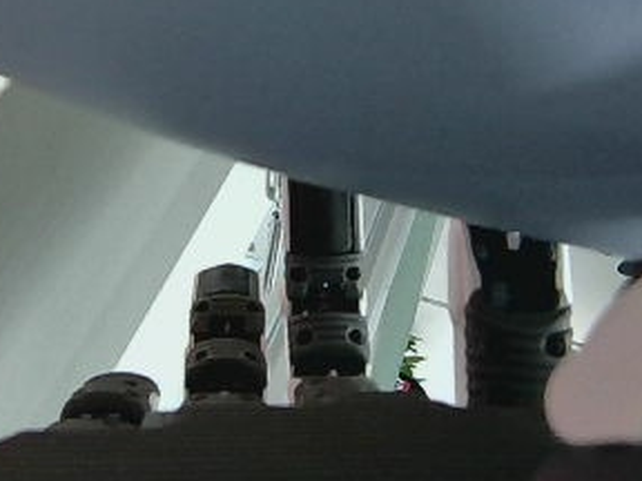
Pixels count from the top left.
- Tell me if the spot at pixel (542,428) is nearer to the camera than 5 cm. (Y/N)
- N
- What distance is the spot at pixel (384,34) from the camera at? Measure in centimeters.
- The spot at pixel (384,34) sits about 11 cm away.
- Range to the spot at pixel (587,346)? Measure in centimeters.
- That's 9 cm.
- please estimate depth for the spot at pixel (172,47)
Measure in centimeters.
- The depth is 11 cm.
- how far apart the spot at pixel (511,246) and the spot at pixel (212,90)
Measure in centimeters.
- Estimated: 8 cm.
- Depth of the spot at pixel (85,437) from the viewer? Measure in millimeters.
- It's about 103 mm away.
